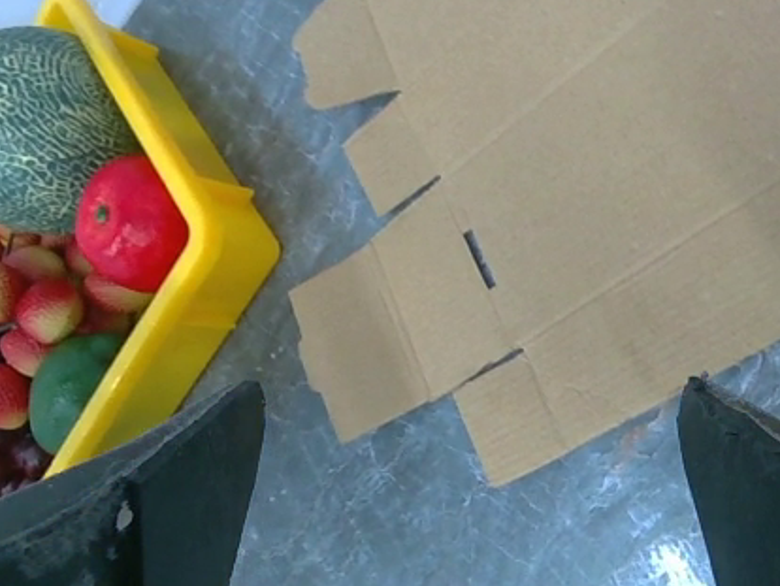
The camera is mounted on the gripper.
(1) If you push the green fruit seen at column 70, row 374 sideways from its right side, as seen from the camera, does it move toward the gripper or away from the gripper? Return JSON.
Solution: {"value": "away from the gripper"}
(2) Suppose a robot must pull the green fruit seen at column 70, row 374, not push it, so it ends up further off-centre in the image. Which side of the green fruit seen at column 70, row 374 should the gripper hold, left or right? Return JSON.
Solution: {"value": "left"}
